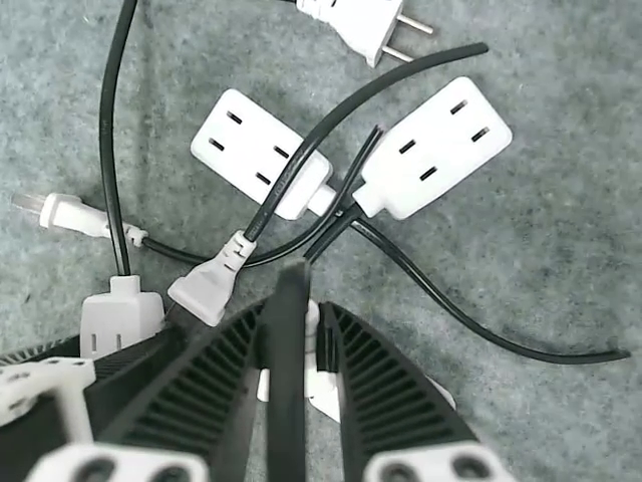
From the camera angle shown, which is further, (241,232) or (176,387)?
(241,232)

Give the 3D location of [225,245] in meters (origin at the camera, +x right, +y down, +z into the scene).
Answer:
(-0.043, 0.002, 0.182)

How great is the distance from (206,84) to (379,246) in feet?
0.33

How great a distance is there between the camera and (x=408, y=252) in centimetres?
18.1

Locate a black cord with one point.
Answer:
(322, 239)

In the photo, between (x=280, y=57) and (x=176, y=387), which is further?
(x=280, y=57)

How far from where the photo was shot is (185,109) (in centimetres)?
19.4

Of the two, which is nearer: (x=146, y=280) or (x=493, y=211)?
(x=493, y=211)

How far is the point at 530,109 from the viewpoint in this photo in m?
0.17

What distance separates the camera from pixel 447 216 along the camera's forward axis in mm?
178

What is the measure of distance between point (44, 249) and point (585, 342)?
0.23 m

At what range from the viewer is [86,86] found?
0.20 metres

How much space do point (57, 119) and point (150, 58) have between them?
5.2 cm

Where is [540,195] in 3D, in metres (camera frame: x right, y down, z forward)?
(0.080, -0.018, 0.173)

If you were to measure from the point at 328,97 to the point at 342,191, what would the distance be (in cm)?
4.1

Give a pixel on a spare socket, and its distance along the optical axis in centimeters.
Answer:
(436, 146), 15.9 centimeters

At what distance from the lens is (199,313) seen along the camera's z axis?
183 millimetres

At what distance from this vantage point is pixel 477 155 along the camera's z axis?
6.20 inches

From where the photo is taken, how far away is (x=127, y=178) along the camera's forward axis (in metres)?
0.20
